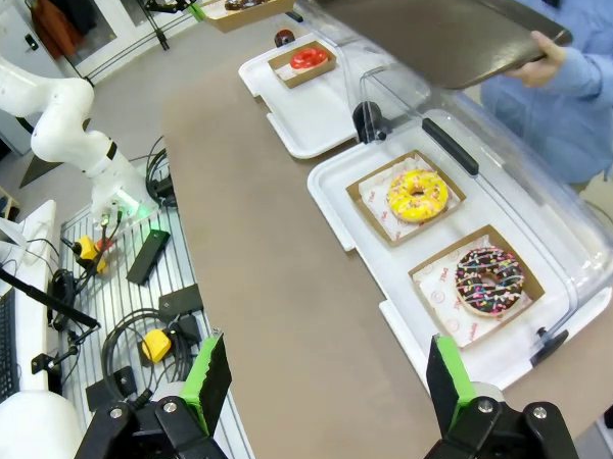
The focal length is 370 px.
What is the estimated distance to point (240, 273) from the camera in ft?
1.952

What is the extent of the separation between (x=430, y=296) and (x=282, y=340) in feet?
0.713

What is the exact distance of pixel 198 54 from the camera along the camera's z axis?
3115 mm

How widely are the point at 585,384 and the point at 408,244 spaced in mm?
332

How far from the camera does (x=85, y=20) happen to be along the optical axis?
313.6cm

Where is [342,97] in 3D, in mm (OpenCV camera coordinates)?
(78, -287, 767)

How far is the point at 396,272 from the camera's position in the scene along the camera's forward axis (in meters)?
0.512

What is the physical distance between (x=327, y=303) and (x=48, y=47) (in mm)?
4346

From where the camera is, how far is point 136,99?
298.0cm

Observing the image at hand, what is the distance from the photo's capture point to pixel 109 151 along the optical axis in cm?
85.4

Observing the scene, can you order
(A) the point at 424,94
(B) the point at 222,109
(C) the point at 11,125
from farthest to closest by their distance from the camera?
(C) the point at 11,125, (B) the point at 222,109, (A) the point at 424,94

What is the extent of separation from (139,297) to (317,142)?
546 millimetres

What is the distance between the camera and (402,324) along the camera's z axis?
45.0 centimetres

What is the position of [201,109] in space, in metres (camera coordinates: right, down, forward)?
(-0.273, -0.315, 0.909)

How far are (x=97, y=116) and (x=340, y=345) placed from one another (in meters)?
3.569

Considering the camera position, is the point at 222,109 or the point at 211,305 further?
the point at 222,109

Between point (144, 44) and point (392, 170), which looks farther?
point (144, 44)

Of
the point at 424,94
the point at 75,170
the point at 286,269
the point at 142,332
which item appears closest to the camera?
the point at 424,94

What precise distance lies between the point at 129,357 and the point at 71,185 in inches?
98.28

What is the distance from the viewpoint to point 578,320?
14.99 inches

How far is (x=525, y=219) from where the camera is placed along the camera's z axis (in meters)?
0.306

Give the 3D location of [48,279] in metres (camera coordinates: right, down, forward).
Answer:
(-0.746, 0.139, 0.882)

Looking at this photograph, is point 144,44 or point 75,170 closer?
point 75,170
